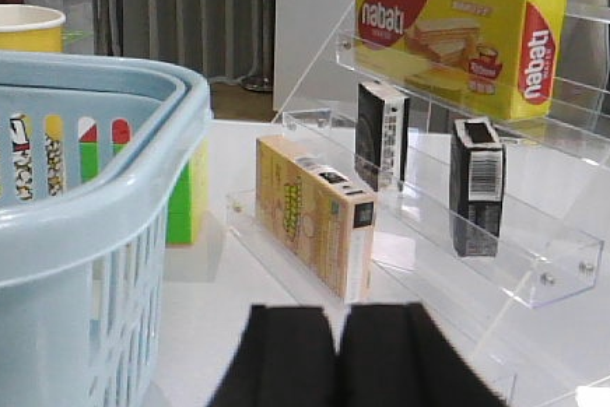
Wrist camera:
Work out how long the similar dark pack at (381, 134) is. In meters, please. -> 0.079 meters
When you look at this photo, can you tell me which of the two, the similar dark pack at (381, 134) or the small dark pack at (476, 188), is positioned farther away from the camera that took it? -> the similar dark pack
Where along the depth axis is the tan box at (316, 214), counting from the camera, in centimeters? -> 50.8 centimeters
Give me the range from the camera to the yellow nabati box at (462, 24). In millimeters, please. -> 482 millimeters
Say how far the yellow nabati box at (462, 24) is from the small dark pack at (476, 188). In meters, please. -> 0.127 meters
